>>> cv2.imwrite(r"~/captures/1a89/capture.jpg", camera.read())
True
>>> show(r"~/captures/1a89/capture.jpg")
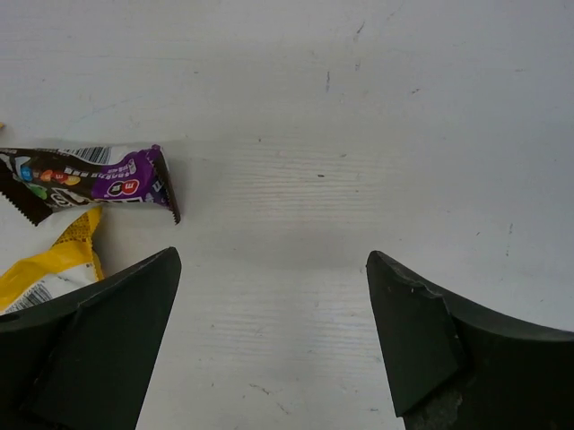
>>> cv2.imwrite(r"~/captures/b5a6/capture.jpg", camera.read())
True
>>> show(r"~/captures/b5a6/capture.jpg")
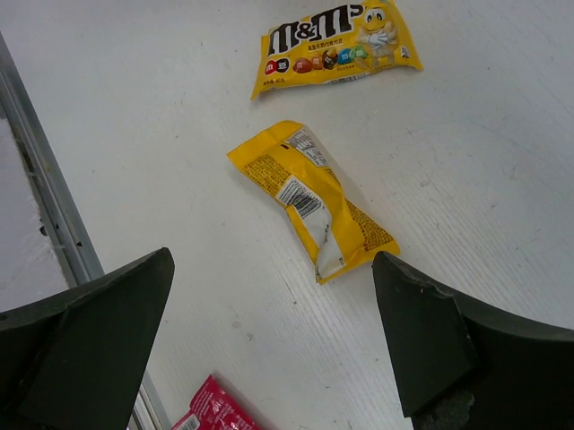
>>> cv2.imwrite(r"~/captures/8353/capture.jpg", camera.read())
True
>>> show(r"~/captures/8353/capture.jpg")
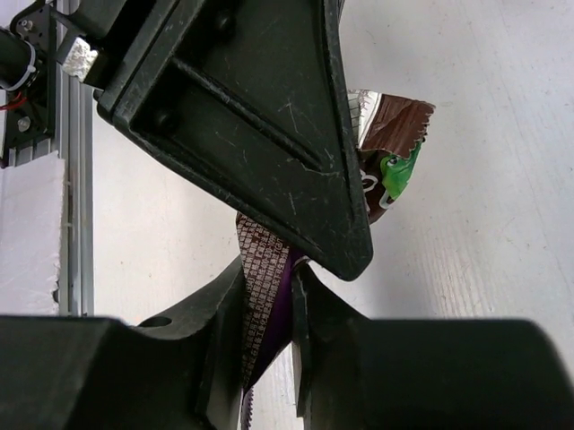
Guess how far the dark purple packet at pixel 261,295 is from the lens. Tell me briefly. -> Roughly 114 mm from the viewpoint.
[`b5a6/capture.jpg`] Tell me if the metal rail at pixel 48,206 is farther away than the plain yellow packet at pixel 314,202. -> Yes.
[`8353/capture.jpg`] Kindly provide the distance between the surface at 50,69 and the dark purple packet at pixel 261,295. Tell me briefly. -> It comes to 481 mm.
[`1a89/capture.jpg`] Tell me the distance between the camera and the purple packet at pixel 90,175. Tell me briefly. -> It's 224 mm away.
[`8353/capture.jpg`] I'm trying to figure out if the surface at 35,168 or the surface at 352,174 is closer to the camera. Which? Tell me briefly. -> The surface at 352,174, I think.
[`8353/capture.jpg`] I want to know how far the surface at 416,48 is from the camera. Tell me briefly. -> 281 mm.
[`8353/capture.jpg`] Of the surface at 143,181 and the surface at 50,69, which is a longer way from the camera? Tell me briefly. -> I'd go with the surface at 50,69.
